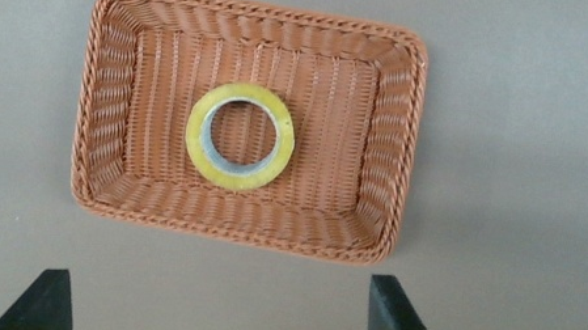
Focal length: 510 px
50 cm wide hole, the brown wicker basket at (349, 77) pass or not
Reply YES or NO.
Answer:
YES
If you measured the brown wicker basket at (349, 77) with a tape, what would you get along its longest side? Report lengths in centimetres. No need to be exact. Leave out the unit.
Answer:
35
